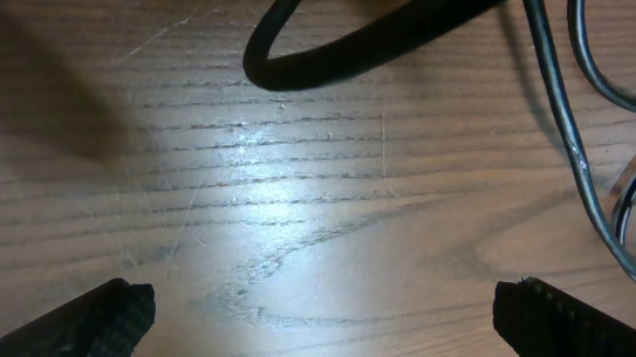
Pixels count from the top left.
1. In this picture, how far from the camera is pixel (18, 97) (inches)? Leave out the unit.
3.9
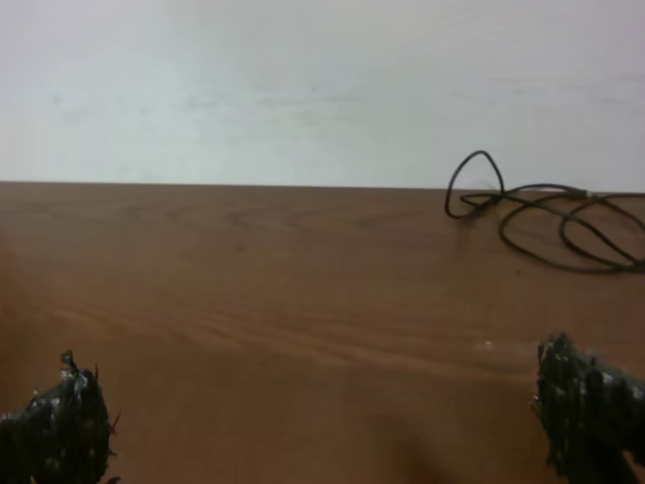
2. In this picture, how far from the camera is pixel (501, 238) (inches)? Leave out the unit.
20.9
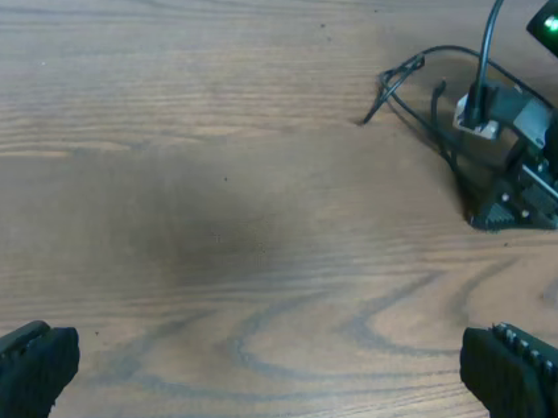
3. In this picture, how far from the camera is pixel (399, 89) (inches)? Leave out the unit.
20.4
